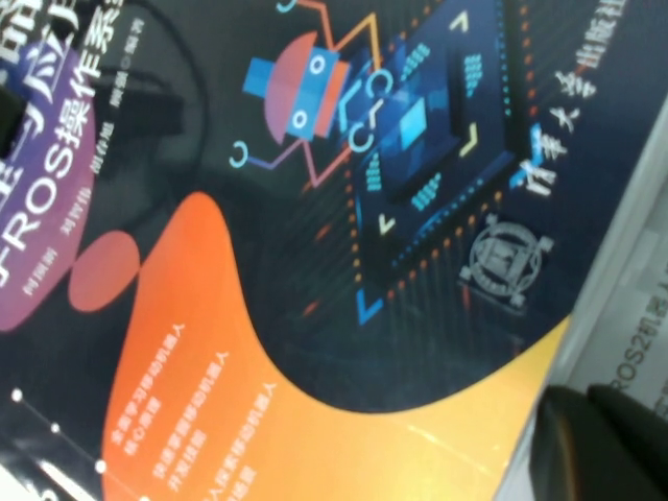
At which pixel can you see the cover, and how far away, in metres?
[314,261], 0.157 metres

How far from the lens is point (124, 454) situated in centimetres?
17.7

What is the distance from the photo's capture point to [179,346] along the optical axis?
0.569ft

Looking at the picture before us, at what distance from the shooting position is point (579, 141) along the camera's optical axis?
0.13m

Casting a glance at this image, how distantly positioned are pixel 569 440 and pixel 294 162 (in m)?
0.10

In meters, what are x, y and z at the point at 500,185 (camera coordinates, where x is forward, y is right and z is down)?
(0.137, 0.036, -0.017)

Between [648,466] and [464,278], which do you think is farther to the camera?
[464,278]

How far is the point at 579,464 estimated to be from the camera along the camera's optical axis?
88 millimetres

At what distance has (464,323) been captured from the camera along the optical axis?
0.14 meters

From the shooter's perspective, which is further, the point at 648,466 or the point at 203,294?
the point at 203,294

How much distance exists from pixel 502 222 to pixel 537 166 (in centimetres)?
1.4

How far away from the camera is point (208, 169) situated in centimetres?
17.7

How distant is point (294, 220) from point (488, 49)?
0.06 metres

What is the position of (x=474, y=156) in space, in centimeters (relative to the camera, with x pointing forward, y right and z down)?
(14.1, 3.2, -2.4)

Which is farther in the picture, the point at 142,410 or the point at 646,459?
the point at 142,410

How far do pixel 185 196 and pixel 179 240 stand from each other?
13 millimetres

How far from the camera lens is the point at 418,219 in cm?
14.5

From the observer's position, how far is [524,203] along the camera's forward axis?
134 mm
